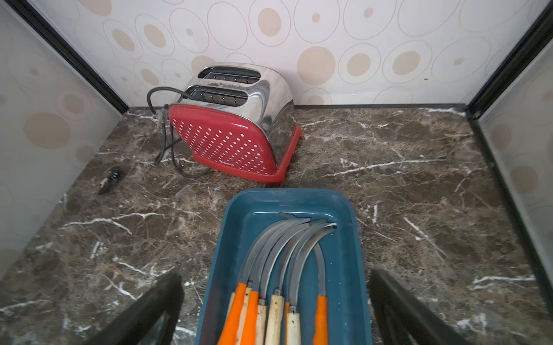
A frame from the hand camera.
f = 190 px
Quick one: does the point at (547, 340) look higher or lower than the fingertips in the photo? Lower.
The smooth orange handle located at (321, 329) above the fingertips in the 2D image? No.
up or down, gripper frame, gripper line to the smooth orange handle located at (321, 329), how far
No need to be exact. Down: 27 cm.
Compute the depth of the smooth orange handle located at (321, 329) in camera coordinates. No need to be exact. About 31 cm.
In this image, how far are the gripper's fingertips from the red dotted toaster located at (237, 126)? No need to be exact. About 29 cm.
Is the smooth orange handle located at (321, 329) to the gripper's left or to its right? Right.
